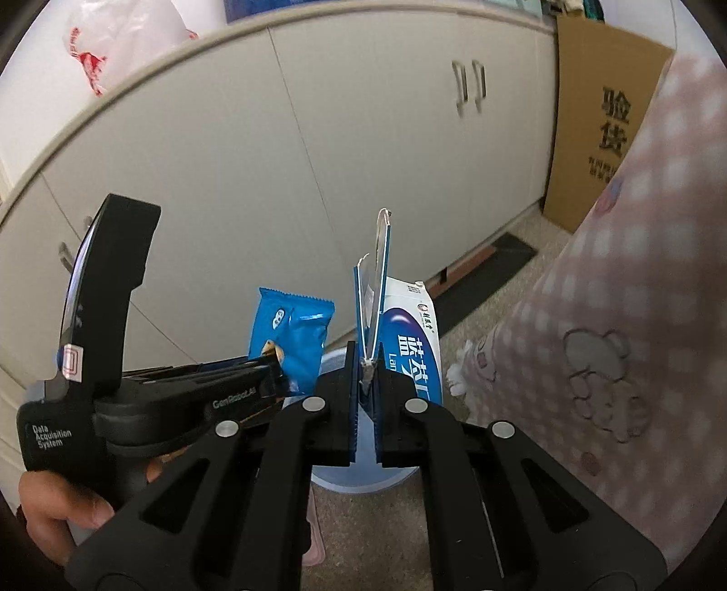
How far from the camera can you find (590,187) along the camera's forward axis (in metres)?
0.712

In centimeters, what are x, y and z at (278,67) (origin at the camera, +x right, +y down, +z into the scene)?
(-12.0, -29.2, 29.2)

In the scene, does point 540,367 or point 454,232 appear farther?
point 454,232

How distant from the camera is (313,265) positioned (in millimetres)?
533

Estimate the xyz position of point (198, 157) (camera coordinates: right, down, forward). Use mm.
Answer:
(-228, -167, 307)

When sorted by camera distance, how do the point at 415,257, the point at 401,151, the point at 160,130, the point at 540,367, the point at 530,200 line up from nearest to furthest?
the point at 540,367
the point at 160,130
the point at 401,151
the point at 415,257
the point at 530,200

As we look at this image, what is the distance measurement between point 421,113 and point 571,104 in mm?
649

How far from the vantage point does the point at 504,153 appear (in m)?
0.662

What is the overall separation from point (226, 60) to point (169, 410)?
0.391 metres

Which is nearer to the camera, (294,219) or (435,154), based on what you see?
(294,219)

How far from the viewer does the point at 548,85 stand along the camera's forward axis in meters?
0.593

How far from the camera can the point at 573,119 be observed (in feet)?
2.055

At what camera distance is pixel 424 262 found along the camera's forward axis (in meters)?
0.729

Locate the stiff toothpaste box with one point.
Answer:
(411,350)

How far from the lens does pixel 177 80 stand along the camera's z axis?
226 mm

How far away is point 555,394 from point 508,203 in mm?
820

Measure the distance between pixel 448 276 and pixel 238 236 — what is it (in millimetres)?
644

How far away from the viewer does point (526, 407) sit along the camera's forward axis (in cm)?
19.2
